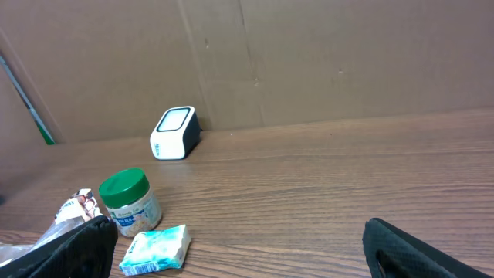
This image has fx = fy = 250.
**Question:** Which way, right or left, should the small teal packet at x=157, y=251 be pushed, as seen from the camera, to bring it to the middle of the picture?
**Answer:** right

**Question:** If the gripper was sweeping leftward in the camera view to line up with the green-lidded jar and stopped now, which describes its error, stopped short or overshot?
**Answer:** stopped short

